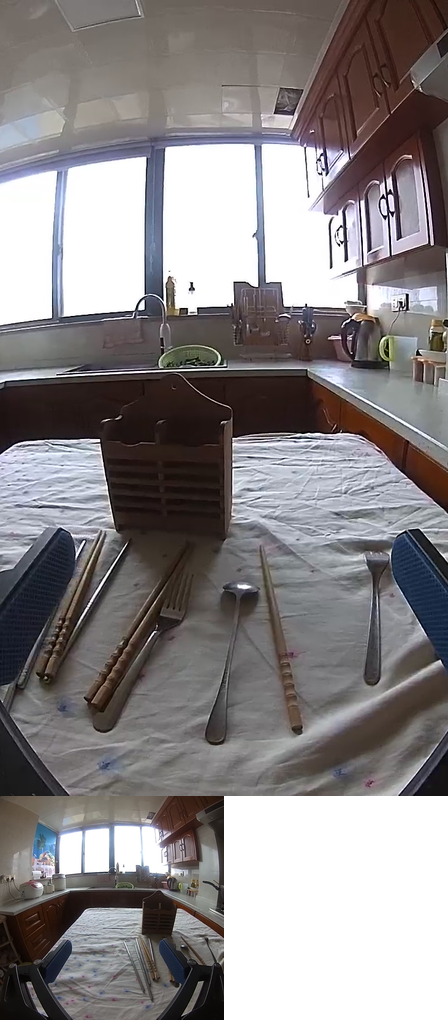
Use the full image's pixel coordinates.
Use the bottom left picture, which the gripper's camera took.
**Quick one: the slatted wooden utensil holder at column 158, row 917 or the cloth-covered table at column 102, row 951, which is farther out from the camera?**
The slatted wooden utensil holder.

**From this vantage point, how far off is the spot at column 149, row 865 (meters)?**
Roughly 2.104 meters.

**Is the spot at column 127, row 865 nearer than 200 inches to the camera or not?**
Yes.

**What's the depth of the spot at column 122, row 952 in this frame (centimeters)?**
Roughly 32.8 centimeters.

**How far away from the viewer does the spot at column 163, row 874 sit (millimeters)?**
Roughly 2057 millimeters.

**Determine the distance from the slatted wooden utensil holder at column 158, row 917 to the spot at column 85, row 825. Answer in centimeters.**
Roughly 259.4 centimeters.

